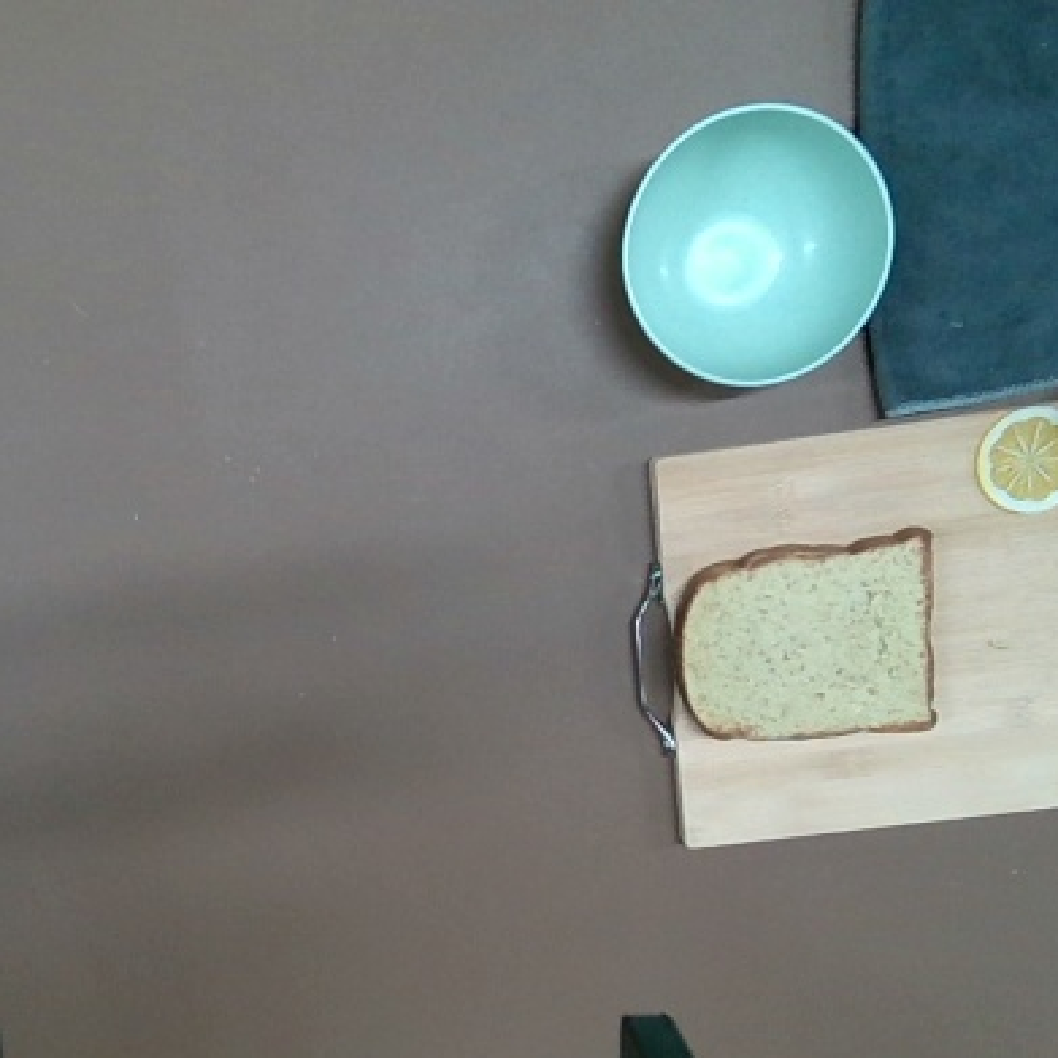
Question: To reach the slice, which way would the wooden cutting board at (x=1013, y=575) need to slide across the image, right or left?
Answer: left

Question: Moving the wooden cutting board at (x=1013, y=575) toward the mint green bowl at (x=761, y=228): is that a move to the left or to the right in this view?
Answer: left

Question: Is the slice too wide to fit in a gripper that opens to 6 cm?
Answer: yes

